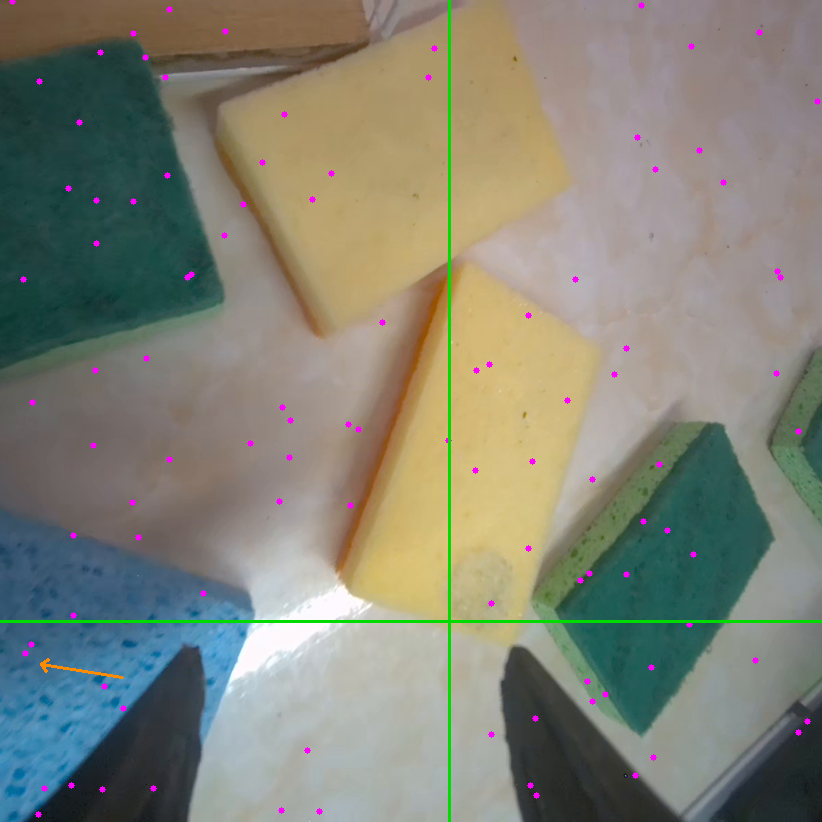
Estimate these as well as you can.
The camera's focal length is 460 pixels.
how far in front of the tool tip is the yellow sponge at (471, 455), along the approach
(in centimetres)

7.5 centimetres

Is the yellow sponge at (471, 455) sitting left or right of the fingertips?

right

